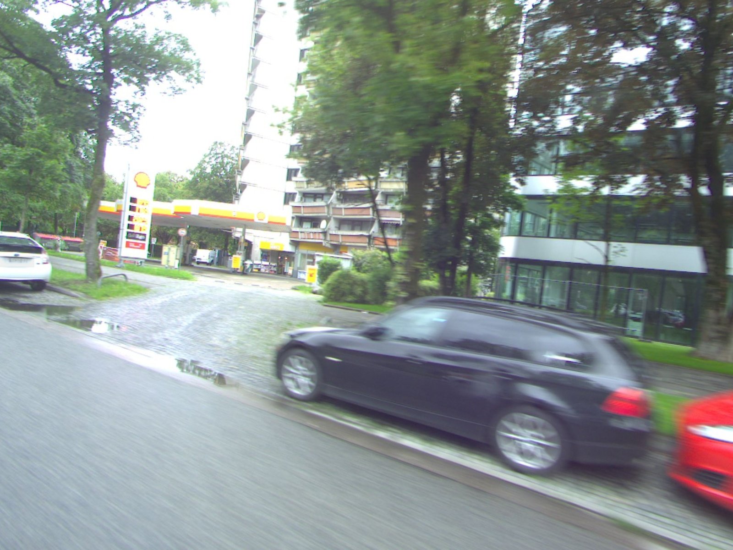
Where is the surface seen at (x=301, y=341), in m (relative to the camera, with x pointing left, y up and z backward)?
(0.79, -0.79, -5.61)

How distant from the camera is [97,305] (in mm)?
11691

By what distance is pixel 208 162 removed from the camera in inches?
2482

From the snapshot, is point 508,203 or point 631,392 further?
point 508,203

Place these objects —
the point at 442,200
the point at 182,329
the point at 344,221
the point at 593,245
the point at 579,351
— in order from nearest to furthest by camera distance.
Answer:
the point at 579,351 < the point at 182,329 < the point at 442,200 < the point at 593,245 < the point at 344,221

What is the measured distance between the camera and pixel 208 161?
68.1 metres

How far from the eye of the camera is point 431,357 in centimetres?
450

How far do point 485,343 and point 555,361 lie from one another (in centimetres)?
121

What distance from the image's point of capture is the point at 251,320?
1101cm

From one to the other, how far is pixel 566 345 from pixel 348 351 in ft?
7.29

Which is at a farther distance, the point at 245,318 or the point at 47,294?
the point at 47,294

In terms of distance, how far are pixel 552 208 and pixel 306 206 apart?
35431 millimetres

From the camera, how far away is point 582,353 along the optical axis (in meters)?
3.88

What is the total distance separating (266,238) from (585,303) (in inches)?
1464

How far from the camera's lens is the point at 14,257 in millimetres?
12241

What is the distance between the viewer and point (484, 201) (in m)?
15.0

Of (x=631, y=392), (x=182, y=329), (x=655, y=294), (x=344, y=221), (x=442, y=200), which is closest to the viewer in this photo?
(x=631, y=392)

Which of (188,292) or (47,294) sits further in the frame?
(188,292)

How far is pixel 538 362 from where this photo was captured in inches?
151

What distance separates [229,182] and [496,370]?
6798cm

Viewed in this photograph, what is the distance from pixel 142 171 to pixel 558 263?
2255 centimetres

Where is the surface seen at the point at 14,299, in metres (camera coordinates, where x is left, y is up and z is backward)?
(8.64, -0.59, -11.79)

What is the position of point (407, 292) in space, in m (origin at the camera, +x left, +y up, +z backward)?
(-0.74, -0.30, -8.02)
